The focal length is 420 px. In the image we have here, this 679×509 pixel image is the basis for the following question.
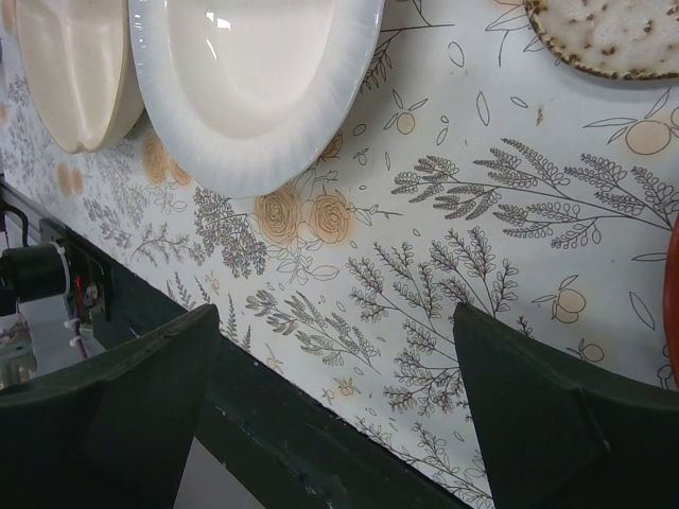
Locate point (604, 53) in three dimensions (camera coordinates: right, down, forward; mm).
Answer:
(81, -63, 127)

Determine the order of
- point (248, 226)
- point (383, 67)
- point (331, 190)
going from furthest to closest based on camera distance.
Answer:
1. point (248, 226)
2. point (331, 190)
3. point (383, 67)

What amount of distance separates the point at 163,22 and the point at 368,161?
0.147m

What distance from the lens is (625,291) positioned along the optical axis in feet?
0.466

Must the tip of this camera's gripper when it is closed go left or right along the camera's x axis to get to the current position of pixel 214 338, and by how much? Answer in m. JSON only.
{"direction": "left", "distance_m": 0.041}

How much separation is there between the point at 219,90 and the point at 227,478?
30.7cm

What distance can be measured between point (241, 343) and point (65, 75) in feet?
0.926

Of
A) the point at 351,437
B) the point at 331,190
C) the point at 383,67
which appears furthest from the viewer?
the point at 351,437

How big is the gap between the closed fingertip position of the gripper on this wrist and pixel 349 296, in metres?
0.075

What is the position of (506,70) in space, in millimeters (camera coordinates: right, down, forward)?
(62, -70, 153)

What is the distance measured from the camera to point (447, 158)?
17.4 centimetres

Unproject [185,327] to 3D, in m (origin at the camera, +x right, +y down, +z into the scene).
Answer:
(-0.043, 0.019, 0.116)

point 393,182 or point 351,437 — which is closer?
point 393,182

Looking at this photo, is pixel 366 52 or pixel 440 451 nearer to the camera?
pixel 366 52

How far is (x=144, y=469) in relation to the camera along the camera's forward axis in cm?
9.2

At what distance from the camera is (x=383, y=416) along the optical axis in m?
0.224

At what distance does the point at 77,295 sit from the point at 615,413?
549 millimetres

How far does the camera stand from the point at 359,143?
7.94 inches

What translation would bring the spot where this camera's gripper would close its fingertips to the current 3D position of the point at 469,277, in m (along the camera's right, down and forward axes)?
(0.057, -0.011, 0.029)

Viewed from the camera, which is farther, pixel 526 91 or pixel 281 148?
pixel 281 148

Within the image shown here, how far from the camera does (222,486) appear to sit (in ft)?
1.182

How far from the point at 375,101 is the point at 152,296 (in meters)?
0.286

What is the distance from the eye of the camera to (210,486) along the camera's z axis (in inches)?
14.80

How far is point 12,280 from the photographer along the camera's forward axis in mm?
437

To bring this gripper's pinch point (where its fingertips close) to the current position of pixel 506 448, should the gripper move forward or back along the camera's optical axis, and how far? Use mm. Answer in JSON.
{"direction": "back", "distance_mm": 48}

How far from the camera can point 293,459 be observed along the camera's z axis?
28.6cm
